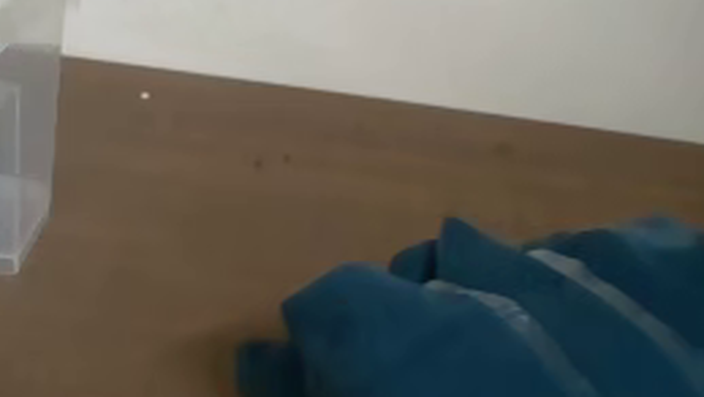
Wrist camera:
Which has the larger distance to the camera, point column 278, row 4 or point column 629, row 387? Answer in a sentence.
Point column 278, row 4 is the farther one.
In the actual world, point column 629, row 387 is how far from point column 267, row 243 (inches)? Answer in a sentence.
It's about 8.2 inches.
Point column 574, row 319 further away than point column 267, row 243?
no
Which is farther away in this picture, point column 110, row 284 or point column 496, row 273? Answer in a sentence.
I think point column 110, row 284.
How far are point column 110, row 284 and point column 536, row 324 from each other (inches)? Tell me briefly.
7.9 inches or so.
